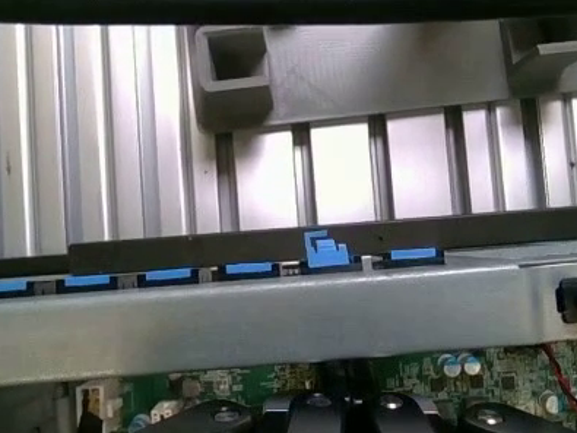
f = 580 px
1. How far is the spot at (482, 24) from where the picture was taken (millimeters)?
approx. 291 millimeters
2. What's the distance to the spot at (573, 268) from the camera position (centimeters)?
approx. 12.0 centimeters
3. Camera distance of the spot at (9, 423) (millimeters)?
approx. 209 millimeters
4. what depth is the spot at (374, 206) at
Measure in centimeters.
approx. 29.1 centimeters
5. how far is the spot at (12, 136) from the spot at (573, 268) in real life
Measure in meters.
approx. 0.271 meters
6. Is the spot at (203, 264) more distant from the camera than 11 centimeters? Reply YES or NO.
YES
